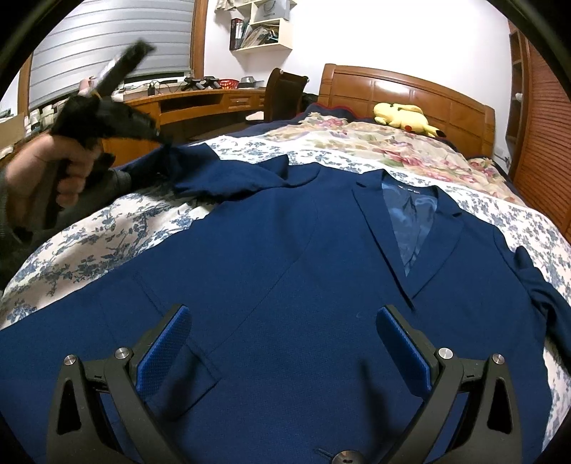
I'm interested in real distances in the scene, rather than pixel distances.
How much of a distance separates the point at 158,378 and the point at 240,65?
8.701 ft

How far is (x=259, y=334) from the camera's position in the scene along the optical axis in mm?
158

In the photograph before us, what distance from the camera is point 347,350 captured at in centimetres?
14.9

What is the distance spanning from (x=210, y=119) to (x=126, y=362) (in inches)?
64.55

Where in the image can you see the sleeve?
(228, 175)

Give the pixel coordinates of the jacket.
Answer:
(303, 278)

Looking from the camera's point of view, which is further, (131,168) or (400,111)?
(400,111)

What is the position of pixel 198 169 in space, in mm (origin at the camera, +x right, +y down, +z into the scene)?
(-137, -119, 322)

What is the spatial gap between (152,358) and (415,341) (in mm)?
107

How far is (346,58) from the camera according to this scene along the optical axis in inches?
53.84

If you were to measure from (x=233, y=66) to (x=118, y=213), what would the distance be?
240.5cm

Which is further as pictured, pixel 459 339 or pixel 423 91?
pixel 423 91

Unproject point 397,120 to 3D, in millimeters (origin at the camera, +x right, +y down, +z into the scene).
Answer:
(772, -851, 1229)

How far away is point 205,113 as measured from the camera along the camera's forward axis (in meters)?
1.242

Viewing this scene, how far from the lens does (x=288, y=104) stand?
4.090ft

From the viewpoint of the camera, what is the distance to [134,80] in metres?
1.042

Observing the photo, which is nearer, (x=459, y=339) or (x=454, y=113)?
(x=459, y=339)

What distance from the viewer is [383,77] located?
1283mm

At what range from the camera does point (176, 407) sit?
10.2 cm
